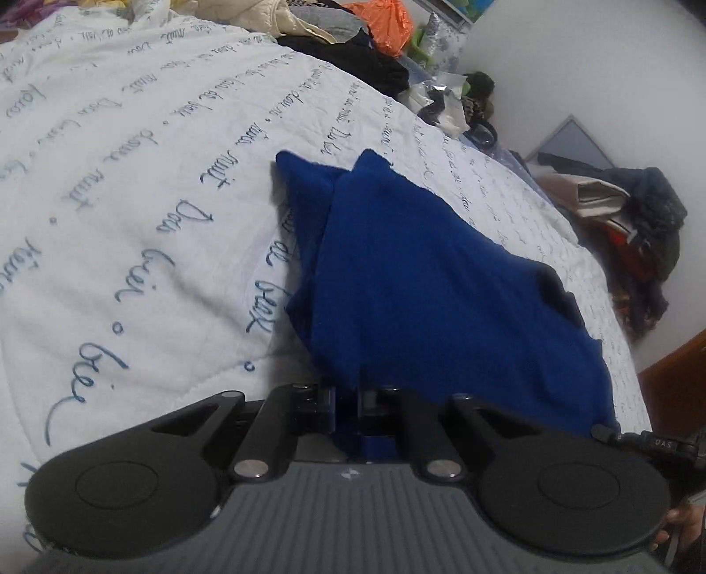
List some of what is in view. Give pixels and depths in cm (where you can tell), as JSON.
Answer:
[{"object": "wooden door", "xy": [675, 367]}, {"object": "blue garment", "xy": [419, 283]}, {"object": "white bed sheet", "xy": [133, 199], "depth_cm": 15.5}]

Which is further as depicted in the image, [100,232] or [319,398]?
[100,232]

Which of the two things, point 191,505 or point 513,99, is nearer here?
point 191,505

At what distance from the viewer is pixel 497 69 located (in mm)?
2096

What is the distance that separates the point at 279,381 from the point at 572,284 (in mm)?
610

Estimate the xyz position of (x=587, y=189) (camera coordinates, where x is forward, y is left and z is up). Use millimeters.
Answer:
(1275, -1208, 541)

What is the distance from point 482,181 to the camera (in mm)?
536

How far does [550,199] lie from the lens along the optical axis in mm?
1463

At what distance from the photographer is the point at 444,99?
2.192ft

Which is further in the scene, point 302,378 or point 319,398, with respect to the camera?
point 302,378

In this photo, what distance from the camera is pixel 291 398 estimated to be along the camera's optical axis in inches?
3.74

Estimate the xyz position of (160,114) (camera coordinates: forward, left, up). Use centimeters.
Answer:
(20.3, 15.0, 14.6)

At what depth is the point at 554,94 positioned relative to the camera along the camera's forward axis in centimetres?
177.9

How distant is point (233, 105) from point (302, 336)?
0.24 meters

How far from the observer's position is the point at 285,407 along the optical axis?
0.09m

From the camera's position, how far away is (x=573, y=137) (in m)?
1.72

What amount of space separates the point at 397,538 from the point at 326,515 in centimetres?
1.3

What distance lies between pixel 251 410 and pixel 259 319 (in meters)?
0.08
